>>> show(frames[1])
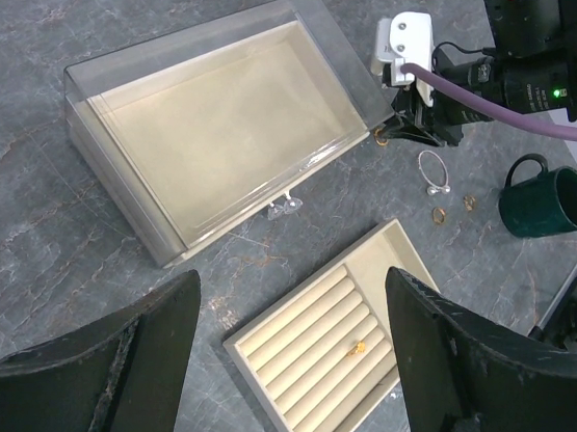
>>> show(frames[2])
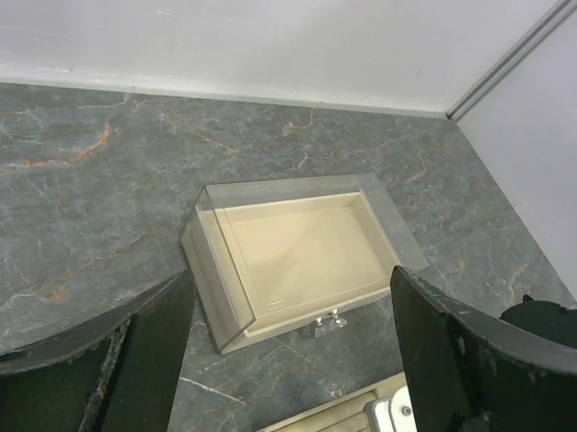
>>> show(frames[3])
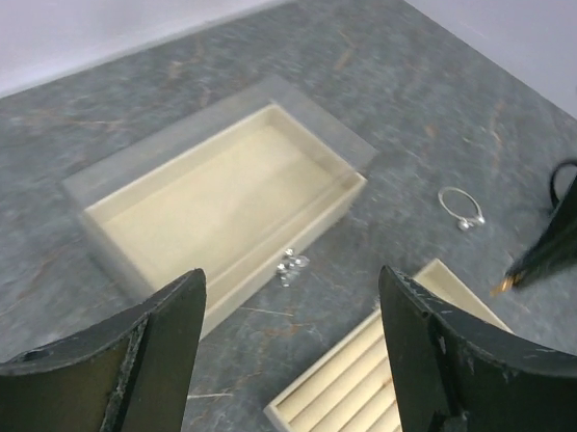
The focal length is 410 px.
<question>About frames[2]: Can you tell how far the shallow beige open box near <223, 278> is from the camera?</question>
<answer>14.6 inches</answer>
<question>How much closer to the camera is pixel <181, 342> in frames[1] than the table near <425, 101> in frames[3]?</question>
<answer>19.3 inches</answer>
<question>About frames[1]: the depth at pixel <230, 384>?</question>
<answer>13.8 inches</answer>
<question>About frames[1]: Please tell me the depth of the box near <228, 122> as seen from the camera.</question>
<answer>14.4 inches</answer>
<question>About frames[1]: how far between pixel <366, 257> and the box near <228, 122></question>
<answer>8.1 inches</answer>
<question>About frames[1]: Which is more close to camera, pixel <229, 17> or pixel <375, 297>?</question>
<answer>pixel <229, 17></answer>
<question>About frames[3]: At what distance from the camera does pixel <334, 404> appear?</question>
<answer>13.1 inches</answer>
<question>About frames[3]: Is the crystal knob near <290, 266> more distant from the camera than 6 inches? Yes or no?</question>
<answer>yes</answer>
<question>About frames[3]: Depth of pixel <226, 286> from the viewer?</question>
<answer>12.7 inches</answer>
